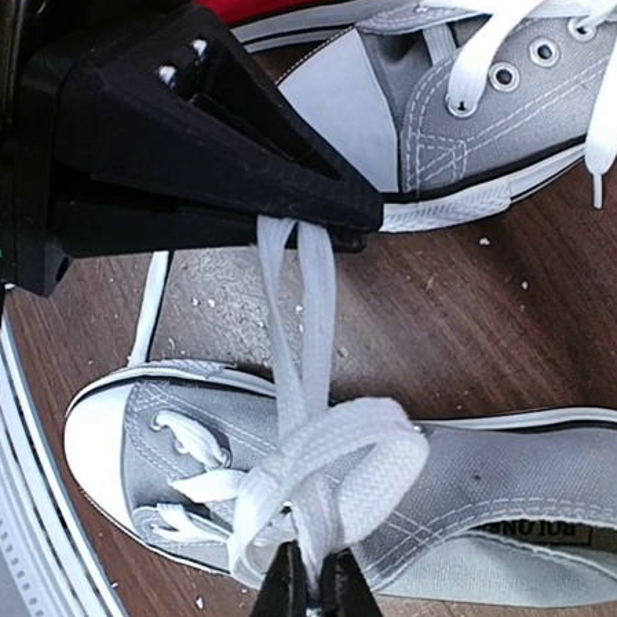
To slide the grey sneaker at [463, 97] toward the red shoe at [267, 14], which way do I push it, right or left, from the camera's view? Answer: left
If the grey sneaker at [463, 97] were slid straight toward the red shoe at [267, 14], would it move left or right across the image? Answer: left
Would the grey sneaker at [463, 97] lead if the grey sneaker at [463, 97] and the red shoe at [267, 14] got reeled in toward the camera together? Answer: yes
